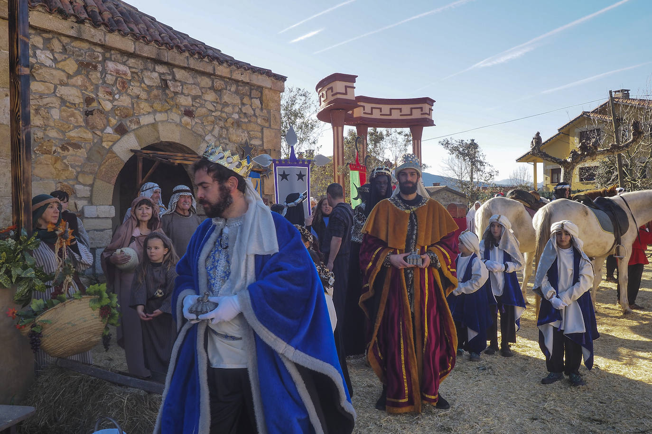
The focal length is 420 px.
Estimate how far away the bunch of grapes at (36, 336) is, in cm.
306.4
